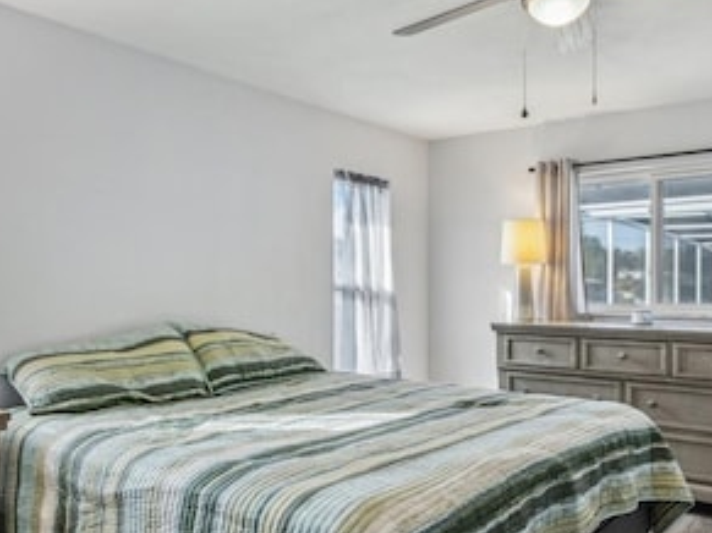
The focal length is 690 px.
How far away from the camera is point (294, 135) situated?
4.53m

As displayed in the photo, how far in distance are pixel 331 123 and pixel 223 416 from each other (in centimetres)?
269

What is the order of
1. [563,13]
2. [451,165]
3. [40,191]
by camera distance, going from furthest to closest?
[451,165] → [40,191] → [563,13]

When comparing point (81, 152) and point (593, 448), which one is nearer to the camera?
point (593, 448)

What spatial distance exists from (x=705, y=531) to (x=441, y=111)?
9.93 ft

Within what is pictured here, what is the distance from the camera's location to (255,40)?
3445mm

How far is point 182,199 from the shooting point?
377 cm

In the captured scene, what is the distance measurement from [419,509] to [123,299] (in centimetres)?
226

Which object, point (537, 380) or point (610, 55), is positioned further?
point (537, 380)

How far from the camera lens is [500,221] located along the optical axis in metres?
5.44

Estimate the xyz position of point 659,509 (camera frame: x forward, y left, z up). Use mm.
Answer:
(2889, -1275, -1032)

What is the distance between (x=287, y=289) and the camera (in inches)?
174

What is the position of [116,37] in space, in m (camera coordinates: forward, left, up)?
(3.40, 1.19, 1.12)

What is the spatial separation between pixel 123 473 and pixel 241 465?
16.1 inches

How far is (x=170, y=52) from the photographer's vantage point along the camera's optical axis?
11.9ft

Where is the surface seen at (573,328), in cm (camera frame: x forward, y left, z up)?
(436, -136, -40)

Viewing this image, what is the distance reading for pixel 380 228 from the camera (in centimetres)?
521

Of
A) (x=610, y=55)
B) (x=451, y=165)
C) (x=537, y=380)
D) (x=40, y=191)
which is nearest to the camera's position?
(x=40, y=191)

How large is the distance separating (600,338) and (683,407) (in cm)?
60

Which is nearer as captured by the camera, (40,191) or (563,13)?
(563,13)

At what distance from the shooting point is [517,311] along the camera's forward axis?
5.31 m

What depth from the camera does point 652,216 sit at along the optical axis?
4791mm

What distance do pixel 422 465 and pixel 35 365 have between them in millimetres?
1742
